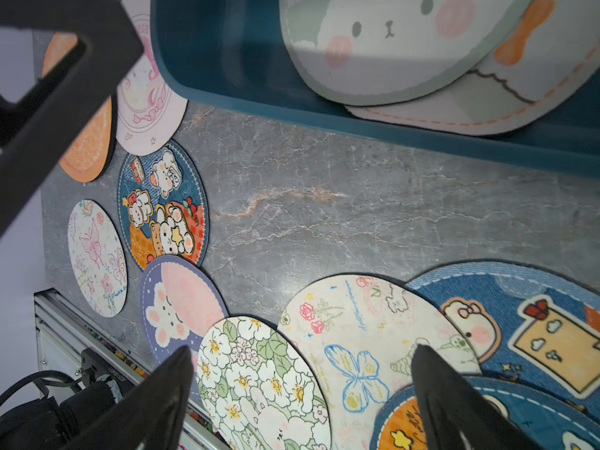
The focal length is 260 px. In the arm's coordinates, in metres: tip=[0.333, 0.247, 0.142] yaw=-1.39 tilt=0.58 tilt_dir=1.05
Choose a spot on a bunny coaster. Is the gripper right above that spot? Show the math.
Bunny coaster: pixel (182, 304)
Going straight down, the gripper lands at: (371, 271)
Error right in the image ~ -0.234 m
Error up in the image ~ -0.075 m
Image right, in the arm's axes = (cos(yaw), sin(yaw)) = (cos(-1.39), sin(-1.39)) = (0.180, -0.984)
Image up, in the arm's axes = (-sin(yaw), cos(yaw)) = (0.984, 0.180)
Move = error right * image right + error up * image up = -0.234 * (0.180, -0.984) + (-0.075) * (0.984, 0.180) = (-0.116, 0.217) m
Target = tip + move = (0.333, 0.247) + (-0.116, 0.217) = (0.217, 0.464) m
Length of the move = sqrt((-0.116)**2 + 0.217**2) = 0.246 m
Lined up (within 0.02 m)? 0.246 >= 0.02, so no
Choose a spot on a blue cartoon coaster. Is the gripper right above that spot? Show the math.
Blue cartoon coaster: pixel (161, 197)
Going straight down, the gripper lands at: (371, 271)
Error right in the image ~ -0.259 m
Error up in the image ~ 0.051 m
Image right, in the arm's axes = (cos(yaw), sin(yaw)) = (cos(-1.39), sin(-1.39)) = (0.180, -0.984)
Image up, in the arm's axes = (-sin(yaw), cos(yaw)) = (0.984, 0.180)
Move = error right * image right + error up * image up = -0.259 * (0.180, -0.984) + 0.051 * (0.984, 0.180) = (0.004, 0.264) m
Target = tip + move = (0.333, 0.247) + (0.004, 0.264) = (0.337, 0.511) m
Length of the move = sqrt(0.004**2 + 0.264**2) = 0.264 m
Lined up (within 0.02 m)? 0.264 >= 0.02, so no
